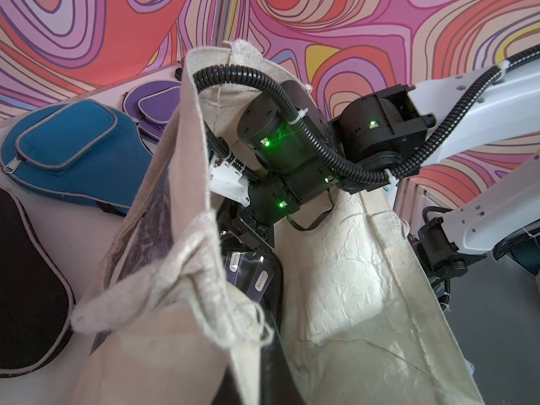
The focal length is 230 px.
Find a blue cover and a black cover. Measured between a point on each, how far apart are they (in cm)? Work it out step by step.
Blue cover: at (80, 155), depth ≈ 36.8 cm
Black cover: at (0, 299), depth ≈ 25.5 cm
Offset across the image ≈ 16.9 cm
Depth offset = 36.8 − 25.5 = 11.3 cm
Total distance = √(offset across the image² + depth offset²) = √(16.9² + 11.3²) = 20.3 cm
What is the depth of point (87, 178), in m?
0.365
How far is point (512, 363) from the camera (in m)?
0.456
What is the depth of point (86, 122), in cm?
39.7
